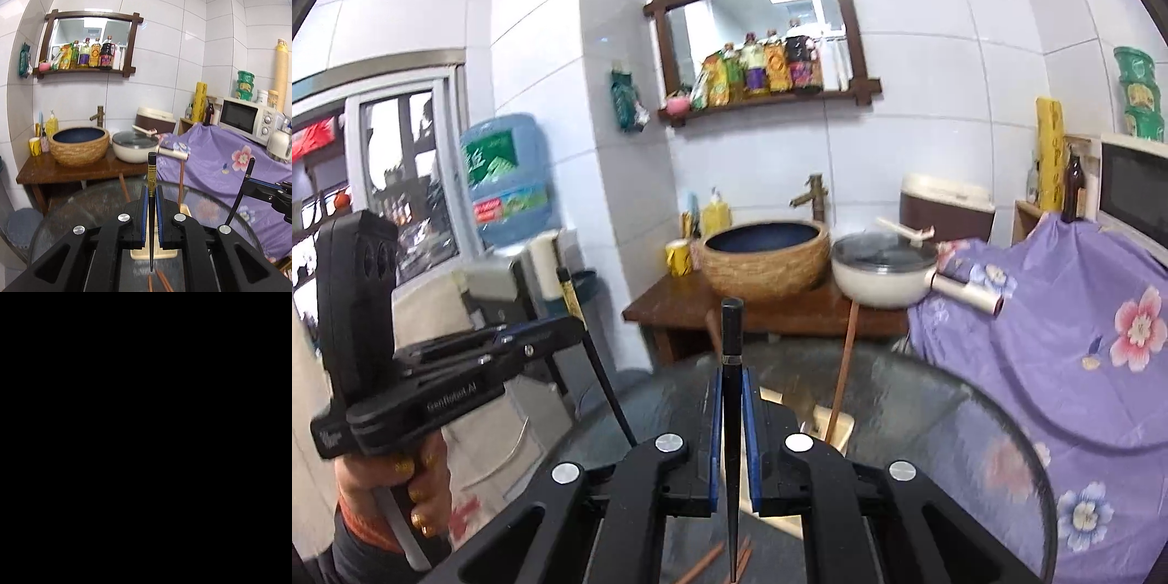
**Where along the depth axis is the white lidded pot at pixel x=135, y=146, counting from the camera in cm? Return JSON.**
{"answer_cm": 78.1}

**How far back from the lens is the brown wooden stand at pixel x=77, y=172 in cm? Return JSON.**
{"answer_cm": 69.1}

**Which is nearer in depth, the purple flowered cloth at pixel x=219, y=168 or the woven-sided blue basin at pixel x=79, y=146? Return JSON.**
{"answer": "woven-sided blue basin"}

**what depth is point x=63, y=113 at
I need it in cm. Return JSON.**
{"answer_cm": 94.9}

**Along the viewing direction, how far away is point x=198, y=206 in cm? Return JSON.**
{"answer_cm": 54.2}

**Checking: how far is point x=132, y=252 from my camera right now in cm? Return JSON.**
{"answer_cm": 31.3}

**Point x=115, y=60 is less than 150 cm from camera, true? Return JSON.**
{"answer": true}

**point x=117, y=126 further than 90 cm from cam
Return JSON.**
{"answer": true}

